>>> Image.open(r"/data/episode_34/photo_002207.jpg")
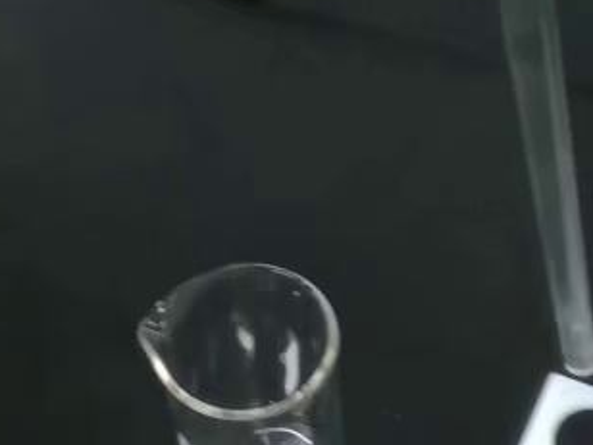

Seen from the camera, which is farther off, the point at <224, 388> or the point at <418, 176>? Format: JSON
{"estimate": "point at <418, 176>"}
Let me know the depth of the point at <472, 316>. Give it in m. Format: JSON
{"estimate_m": 0.550}
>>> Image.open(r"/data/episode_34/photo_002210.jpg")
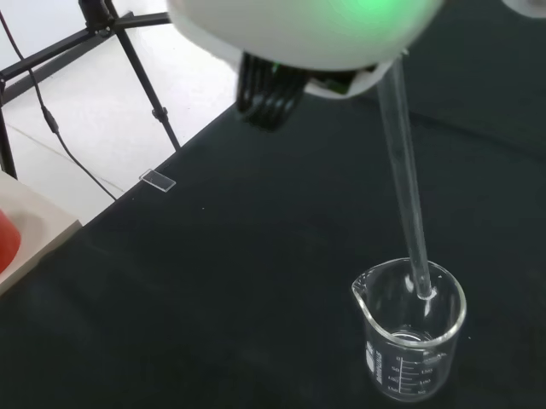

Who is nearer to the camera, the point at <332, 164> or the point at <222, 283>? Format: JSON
{"estimate": "point at <222, 283>"}
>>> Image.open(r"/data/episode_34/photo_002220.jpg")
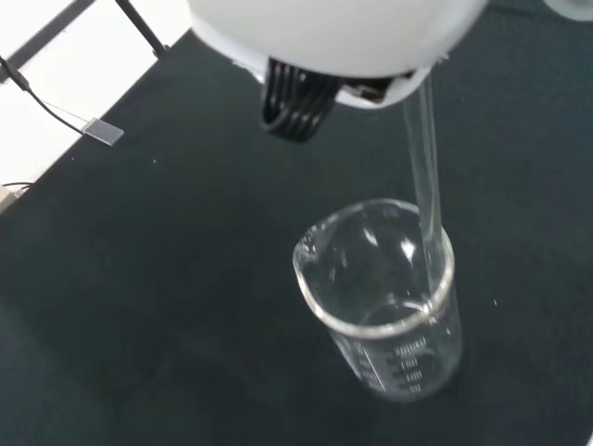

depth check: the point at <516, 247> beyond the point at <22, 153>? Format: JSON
{"estimate": false}
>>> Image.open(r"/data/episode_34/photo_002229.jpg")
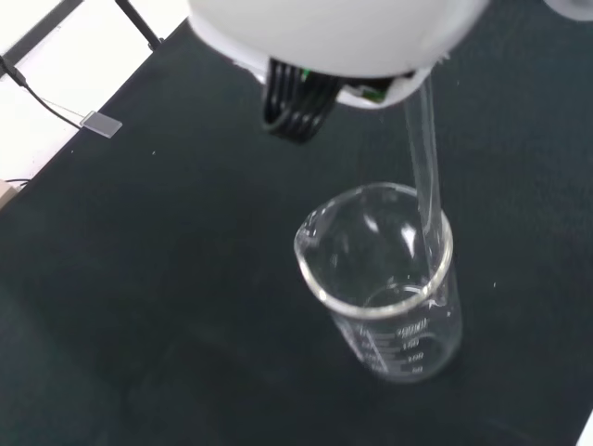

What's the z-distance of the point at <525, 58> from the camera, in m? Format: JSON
{"estimate_m": 0.419}
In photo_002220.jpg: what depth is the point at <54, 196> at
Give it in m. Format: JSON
{"estimate_m": 0.490}
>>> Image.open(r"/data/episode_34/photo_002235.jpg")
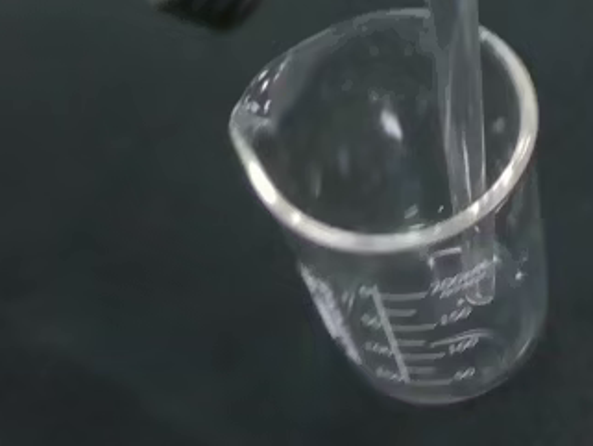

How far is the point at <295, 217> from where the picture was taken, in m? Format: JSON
{"estimate_m": 0.257}
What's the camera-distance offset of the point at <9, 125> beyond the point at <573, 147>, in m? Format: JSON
{"estimate_m": 0.059}
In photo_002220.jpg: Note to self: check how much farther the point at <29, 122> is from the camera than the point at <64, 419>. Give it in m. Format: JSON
{"estimate_m": 1.565}
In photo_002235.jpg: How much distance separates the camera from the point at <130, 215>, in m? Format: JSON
{"estimate_m": 0.391}
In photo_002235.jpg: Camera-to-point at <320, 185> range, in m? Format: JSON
{"estimate_m": 0.308}
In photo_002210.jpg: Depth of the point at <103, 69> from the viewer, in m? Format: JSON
{"estimate_m": 2.264}
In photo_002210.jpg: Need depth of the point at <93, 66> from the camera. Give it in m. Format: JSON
{"estimate_m": 2.299}
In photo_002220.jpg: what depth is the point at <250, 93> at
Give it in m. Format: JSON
{"estimate_m": 0.495}
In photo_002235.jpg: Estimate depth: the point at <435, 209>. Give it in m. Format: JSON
{"estimate_m": 0.336}
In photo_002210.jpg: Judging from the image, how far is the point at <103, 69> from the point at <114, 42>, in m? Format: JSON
{"estimate_m": 0.232}
